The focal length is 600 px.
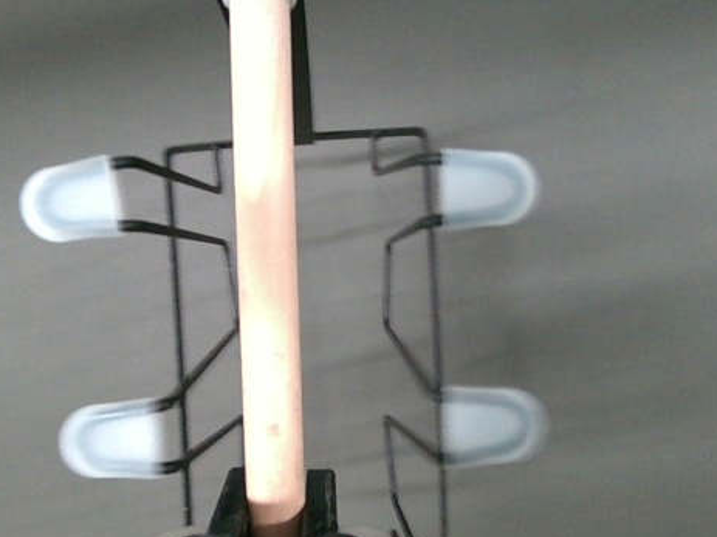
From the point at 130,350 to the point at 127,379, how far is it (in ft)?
0.07

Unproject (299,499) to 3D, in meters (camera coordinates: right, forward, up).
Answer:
(-0.014, 0.143, -0.057)

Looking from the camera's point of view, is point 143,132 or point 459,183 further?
point 143,132

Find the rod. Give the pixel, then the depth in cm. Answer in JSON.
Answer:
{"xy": [267, 236], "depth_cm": 14.0}

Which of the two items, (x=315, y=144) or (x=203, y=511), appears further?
(x=203, y=511)

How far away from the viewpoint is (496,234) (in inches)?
15.91

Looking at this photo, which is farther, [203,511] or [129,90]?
[203,511]

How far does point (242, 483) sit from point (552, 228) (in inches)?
12.24

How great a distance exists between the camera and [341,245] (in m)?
0.41

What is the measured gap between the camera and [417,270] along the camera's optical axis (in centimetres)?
40.8

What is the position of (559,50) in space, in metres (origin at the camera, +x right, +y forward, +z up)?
(0.124, 0.388, 0.135)

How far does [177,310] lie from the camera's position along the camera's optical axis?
1.346 ft

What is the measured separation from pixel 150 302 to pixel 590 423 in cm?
31.9

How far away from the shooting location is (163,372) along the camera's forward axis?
0.42 metres

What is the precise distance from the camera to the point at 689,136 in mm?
394

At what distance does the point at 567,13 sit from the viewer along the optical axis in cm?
38.5

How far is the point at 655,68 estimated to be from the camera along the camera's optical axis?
0.39m

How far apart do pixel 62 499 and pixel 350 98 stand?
14.32 inches
